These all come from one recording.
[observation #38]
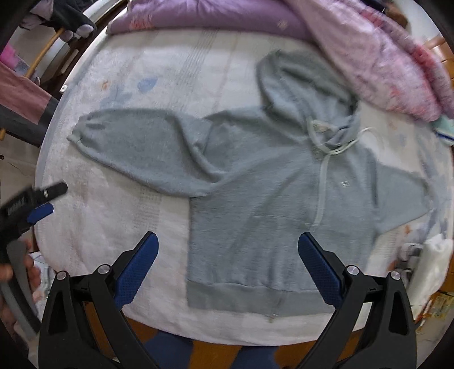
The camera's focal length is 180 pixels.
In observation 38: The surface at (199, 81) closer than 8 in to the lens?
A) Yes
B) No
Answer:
B
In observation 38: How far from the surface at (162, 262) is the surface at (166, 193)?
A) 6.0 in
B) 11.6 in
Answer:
A
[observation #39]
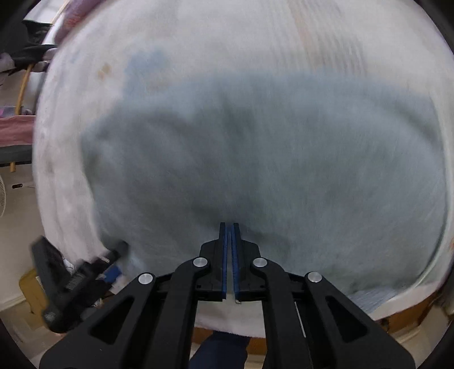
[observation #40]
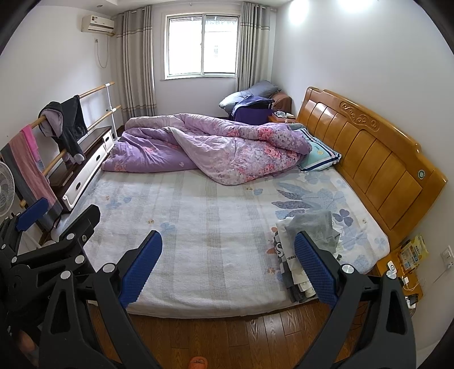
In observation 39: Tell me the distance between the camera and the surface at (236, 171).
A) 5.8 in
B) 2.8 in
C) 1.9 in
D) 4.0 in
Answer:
A
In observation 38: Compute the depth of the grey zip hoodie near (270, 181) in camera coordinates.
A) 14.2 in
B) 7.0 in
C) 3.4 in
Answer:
A
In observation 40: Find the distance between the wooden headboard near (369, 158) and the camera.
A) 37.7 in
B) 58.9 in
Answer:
A
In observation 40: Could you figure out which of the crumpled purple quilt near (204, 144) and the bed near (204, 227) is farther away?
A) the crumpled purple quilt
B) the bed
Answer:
A
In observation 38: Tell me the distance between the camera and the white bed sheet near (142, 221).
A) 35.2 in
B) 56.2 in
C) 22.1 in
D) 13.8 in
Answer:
D
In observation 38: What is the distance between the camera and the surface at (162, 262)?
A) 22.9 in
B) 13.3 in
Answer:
B
